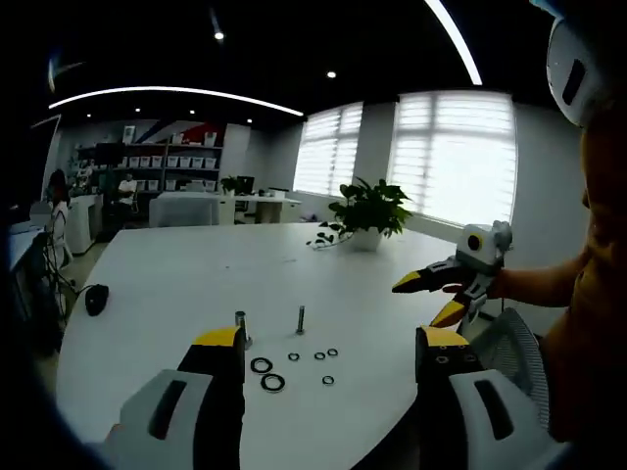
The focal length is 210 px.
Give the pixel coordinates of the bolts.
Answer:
[240, 326]

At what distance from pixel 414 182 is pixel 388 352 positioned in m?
2.527

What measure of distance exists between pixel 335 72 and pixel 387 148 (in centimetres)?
158.8

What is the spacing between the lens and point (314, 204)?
3.908 m

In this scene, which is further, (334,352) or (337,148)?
(337,148)

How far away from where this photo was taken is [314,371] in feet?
0.918

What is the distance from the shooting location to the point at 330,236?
0.950m

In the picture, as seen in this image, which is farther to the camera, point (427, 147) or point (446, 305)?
point (427, 147)

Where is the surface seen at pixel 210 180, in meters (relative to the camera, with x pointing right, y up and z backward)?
(-2.711, 1.428, -4.269)

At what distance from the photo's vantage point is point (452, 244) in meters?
1.682

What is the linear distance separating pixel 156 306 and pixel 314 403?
0.369m

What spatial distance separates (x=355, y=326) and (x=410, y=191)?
2.459m

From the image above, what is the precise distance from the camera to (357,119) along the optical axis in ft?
10.327

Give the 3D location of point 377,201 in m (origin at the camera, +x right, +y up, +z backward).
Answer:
(0.265, 0.194, -0.988)

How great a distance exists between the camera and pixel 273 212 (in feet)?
11.555

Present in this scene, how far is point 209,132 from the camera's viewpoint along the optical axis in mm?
3968

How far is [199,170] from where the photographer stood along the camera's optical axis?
4048 millimetres

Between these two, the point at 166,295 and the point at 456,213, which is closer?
the point at 166,295
